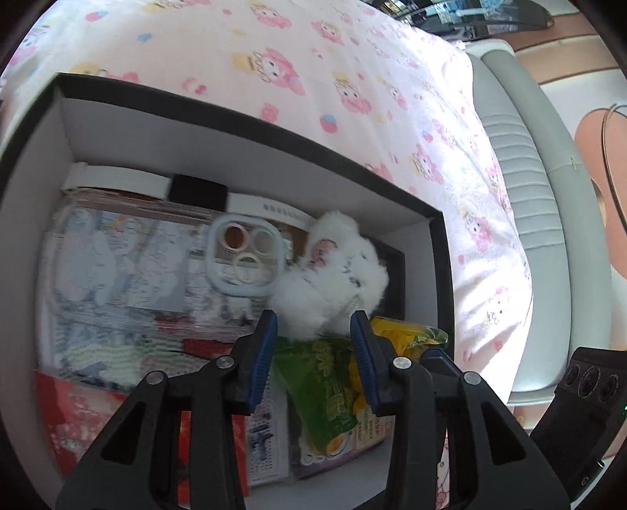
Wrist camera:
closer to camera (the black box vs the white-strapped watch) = The black box
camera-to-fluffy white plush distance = 141 mm
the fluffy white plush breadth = 55 mm
